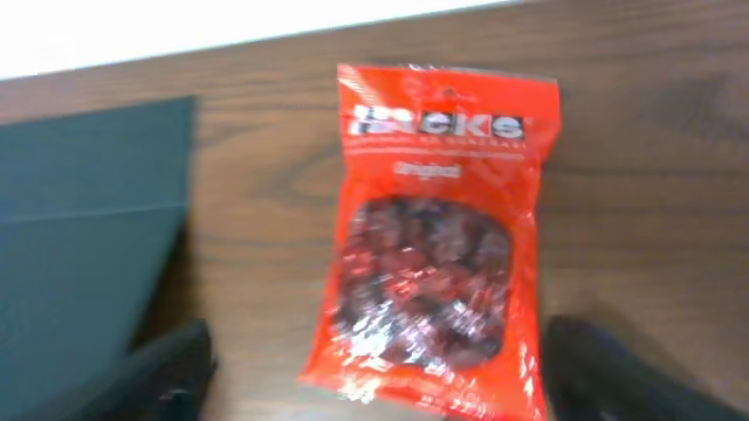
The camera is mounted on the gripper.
sideways alignment to the red snack packet at (439, 244): 3 cm to the right
remaining stroke from fingertips to the red snack packet at (439, 244): 8 cm
